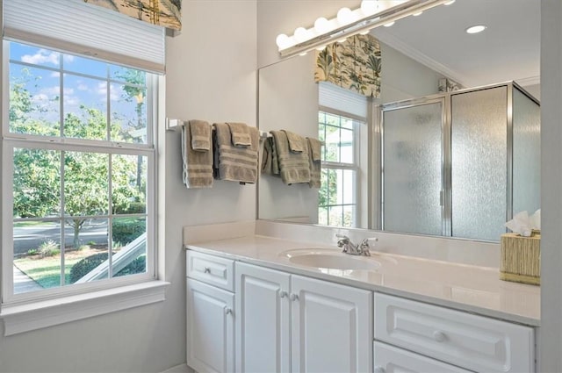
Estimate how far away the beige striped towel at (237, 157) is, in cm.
208.2
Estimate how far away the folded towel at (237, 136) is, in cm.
210.9
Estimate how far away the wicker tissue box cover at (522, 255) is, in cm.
122.8
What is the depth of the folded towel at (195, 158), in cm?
196.9
